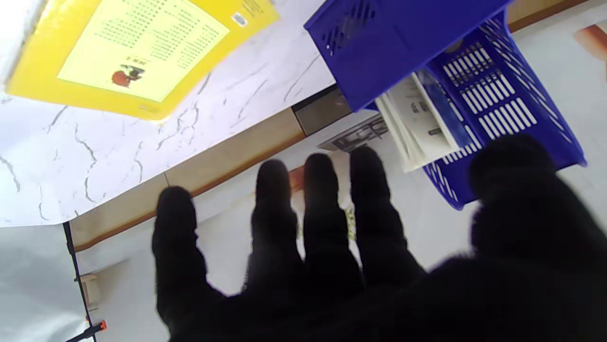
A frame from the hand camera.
Can you tell how far the point at (421, 23) is from the camera, in millimeters? A rough figure will do. Don't use digits.
Two hundred forty-eight millimetres.

how much deeper in the frame is the point at (405, 199) than the point at (363, 62)
(in millimeters) A rough figure will do. Don't use digits.
Three hundred twenty-seven millimetres.

How far is it from the point at (399, 30) over to the point at (405, 199), in millimeters? A rough figure will do. Don't use digits.
Four hundred thirty-seven millimetres.

What's the camera depth reading for the point at (399, 30), in millimeters? A rough figure will do. Don't use digits.
Two hundred sixty-one millimetres.

In the actual world, the point at (50, 92) is how far from the point at (96, 41), in millimeters? A rough figure will do. Don't use digits.
Seventy-eight millimetres.

